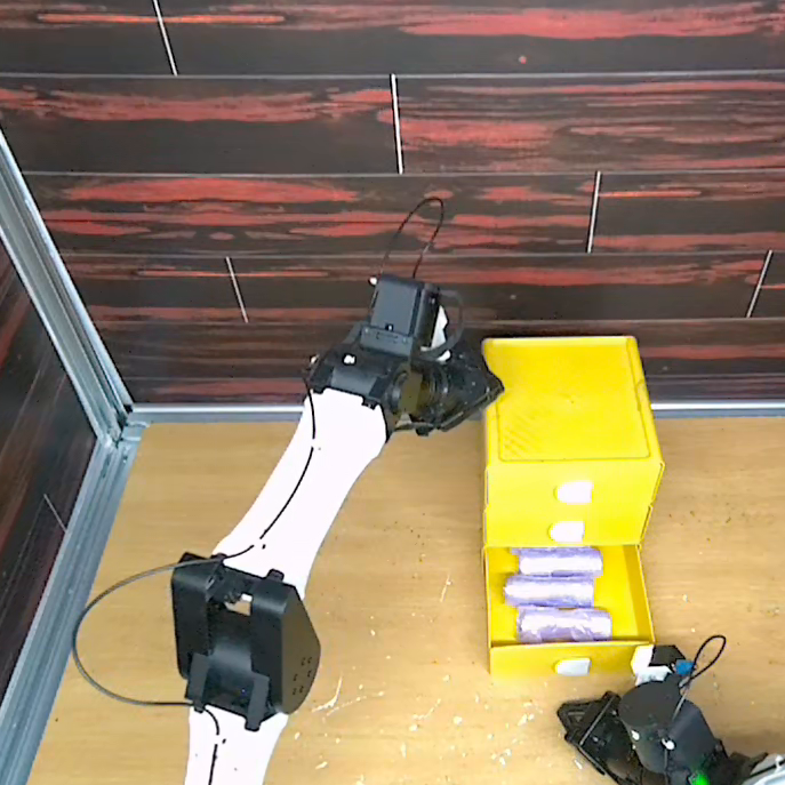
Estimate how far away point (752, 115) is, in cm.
90.6
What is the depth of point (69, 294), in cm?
109.4
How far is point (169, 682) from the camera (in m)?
0.639
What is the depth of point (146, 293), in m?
1.115
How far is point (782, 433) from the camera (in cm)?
121.5
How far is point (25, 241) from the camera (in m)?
1.007
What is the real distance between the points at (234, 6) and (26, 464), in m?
0.592
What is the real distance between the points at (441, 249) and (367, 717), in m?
0.570
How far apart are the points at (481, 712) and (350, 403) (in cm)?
42.1
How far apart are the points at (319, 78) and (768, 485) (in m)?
0.760
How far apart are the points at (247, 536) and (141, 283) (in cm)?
62.1
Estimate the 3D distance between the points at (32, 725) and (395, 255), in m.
0.698
